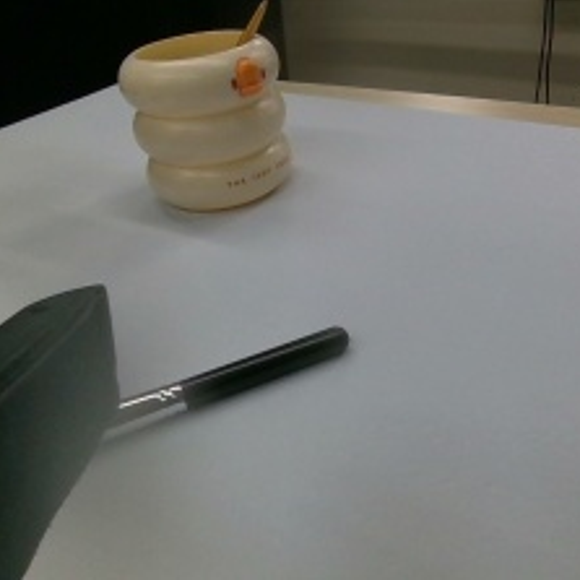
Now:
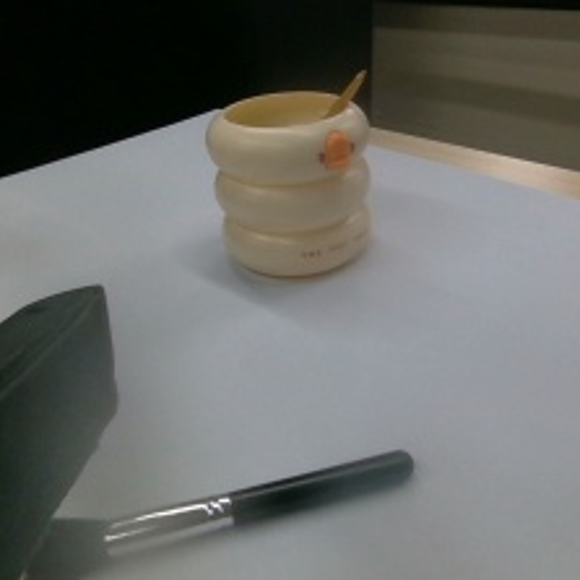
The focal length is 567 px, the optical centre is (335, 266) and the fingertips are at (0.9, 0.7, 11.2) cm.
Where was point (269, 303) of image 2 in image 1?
[199, 233]
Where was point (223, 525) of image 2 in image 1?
[178, 410]
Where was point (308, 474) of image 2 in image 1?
[250, 357]
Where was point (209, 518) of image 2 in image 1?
[163, 405]
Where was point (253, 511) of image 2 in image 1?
[203, 394]
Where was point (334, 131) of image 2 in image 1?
[243, 58]
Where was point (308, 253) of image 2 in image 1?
[233, 182]
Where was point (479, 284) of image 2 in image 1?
[400, 195]
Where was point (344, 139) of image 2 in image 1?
[254, 65]
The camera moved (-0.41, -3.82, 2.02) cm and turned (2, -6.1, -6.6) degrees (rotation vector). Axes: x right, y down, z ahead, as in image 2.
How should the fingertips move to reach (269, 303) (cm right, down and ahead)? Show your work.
In image 1: (199, 233)
Lens distortion: small
Corrected for the turn = (199, 233) rotated by (-2, 6.1, 6.6) degrees = (265, 242)
Disparity in y = 242 − 303 = -61 px
Pixels from centre = 242 − 266 = -24 px
Depth = (focal length × move down − pixels from centre × move ahead) / disparity = (567 × (-3.82) − (-24) × 2.02) / (-61) = (-2165.94 − (-48.48)) / (-61) = -2117.46 / (-61) = 34.7 cm
Right of the camera = (x − centre x) × depth / focal length = (269 − 335) × 34.7 / 567 = -4.0 cm
Down from the camera = (y − centre y) × depth / focal length = (303 − 266) × 34.7 / 567 = 2.3 cm
From the fingertips = (right, down, depth) − fingertips = (-4.0, 2.3, 34.7) − (0.9, 0.7, 11.2) = (-4.9, 1.6, 23.5) cm
Is that point where the fingertips would close? no
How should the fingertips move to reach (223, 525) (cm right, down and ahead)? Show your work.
In image 1: (178, 410)
Lens distortion: small
Corrected for the turn = (178, 410) rotated by (-2, 6.1, 6.6) degrees = (224, 412)
Disparity in y = 412 − 525 = -113 px
Pixels from centre = 412 − 266 = 146 px
Depth = (focal length × move down − pixels from centre × move ahead) / disparity = (567 × (-3.82) − 146 × 2.02) / (-113) = (-2165.94 − 294.92) / (-113) = -2460.86 / (-113) = 21.8 cm
Right of the camera = (x − centre x) × depth / focal length = (223 − 335) × 21.8 / 567 = -4.3 cm
Down from the camera = (y − centre y) × depth / focal length = (525 − 266) × 21.8 / 567 = 10.0 cm
From the fingertips = (right, down, depth) − fingertips = (-4.3, 10.0, 21.8) − (0.9, 0.7, 11.2) = (-5.2, 9.3, 10.6) cm
Is that point where the fingertips would close? no
